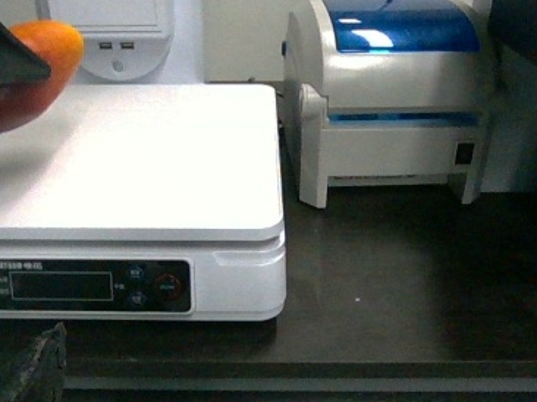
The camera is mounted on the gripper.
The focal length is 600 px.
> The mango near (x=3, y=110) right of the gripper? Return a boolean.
False
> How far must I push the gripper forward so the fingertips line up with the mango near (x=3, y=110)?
285 millimeters
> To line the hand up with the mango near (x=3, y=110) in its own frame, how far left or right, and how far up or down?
Left: 171 millimeters; down: 64 millimeters
